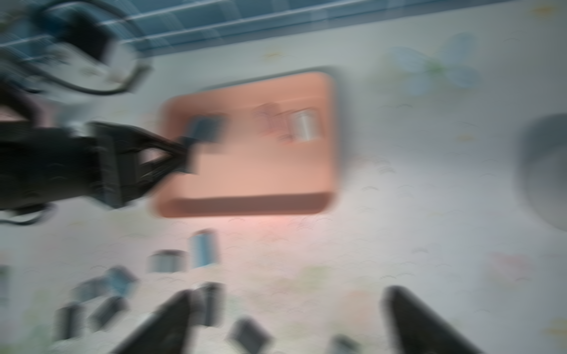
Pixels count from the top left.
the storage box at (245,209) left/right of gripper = left
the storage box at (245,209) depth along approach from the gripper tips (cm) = 19.6
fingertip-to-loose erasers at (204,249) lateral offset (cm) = left 12.4
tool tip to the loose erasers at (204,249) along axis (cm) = 16.4
